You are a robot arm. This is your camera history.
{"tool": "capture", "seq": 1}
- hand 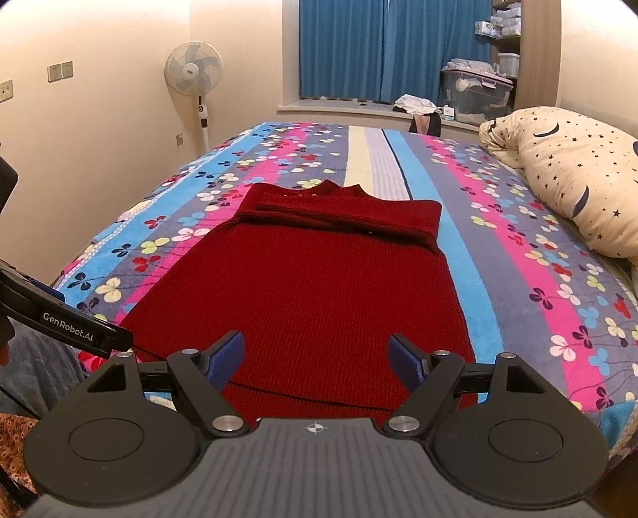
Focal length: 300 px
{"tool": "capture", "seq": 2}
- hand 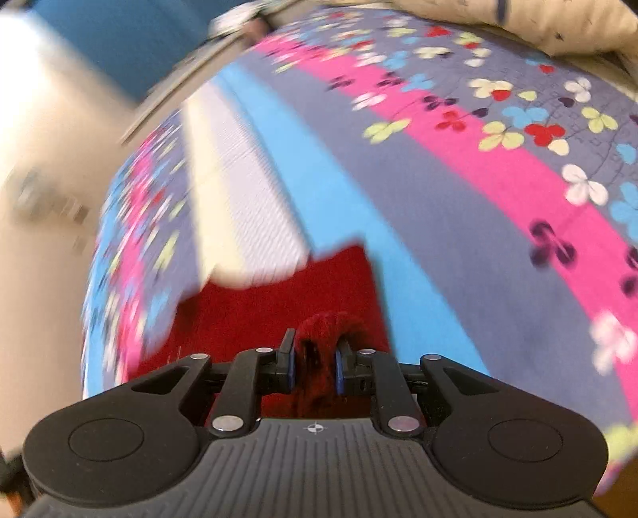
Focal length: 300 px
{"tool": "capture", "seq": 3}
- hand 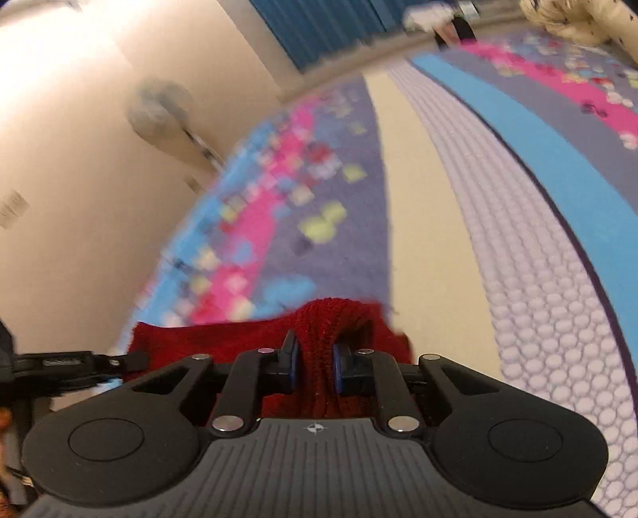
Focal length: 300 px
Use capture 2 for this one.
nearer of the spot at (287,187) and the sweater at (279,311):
the sweater at (279,311)
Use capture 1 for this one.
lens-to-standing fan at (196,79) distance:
172 cm
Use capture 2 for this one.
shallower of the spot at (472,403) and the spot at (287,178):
the spot at (472,403)
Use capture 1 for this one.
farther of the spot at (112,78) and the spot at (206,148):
the spot at (206,148)
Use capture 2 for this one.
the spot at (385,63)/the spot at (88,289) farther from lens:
the spot at (88,289)
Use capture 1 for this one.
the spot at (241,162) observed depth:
106 cm
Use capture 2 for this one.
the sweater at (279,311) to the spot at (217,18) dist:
247 cm
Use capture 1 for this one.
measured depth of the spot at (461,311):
44 cm
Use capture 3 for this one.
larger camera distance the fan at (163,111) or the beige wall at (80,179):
the fan
